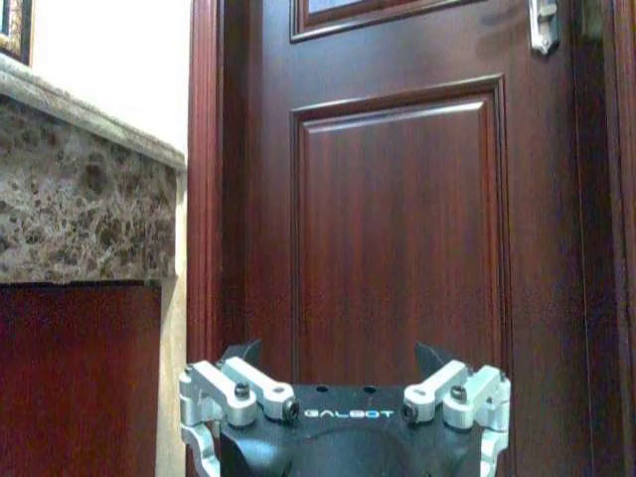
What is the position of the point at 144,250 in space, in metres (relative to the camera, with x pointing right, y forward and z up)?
(-0.350, 0.635, -0.012)

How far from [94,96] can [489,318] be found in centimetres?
100.7

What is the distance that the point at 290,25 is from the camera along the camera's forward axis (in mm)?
793

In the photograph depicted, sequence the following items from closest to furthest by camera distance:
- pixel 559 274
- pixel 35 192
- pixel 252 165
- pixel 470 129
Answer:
pixel 35 192, pixel 559 274, pixel 470 129, pixel 252 165

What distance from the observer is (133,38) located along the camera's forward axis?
80.2 cm

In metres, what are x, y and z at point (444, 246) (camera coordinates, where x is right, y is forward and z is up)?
(0.253, 0.665, -0.006)

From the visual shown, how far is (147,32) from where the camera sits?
0.79 meters

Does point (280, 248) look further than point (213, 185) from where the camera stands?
Yes

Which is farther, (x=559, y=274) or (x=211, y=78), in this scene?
(x=211, y=78)

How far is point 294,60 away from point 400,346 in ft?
1.83

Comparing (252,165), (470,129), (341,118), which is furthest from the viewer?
(252,165)

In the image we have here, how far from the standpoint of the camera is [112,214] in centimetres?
56.8

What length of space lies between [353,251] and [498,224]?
295 mm

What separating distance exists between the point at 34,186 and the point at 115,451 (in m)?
0.40

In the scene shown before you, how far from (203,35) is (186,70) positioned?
7.4cm

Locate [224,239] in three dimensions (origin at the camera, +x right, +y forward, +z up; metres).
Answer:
(-0.217, 0.715, 0.005)

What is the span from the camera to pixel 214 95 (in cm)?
70.4

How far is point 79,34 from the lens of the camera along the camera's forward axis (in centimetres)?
85.6

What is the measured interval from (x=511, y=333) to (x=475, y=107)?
34.6cm

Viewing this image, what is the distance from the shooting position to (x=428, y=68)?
693 mm

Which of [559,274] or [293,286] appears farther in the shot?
[293,286]

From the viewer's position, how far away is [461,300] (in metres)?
0.65

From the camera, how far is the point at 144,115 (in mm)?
760
